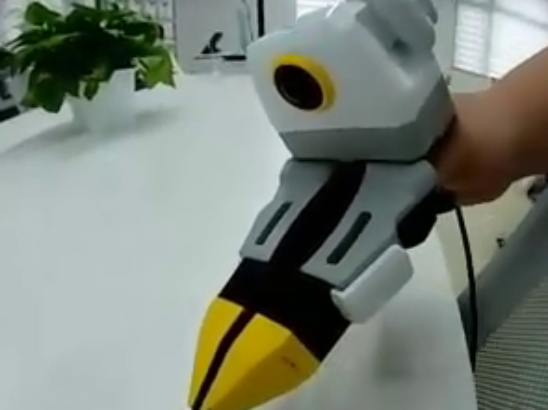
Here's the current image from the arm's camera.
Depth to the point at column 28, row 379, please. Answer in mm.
186 millimetres.
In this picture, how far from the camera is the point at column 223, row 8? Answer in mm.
4970 millimetres.
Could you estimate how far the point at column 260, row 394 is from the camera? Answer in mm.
135 millimetres.
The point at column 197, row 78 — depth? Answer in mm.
1698 millimetres.
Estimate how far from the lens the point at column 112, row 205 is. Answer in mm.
415 millimetres.
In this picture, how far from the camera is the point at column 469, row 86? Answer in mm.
4874 millimetres.
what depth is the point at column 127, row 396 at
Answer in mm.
186 millimetres.
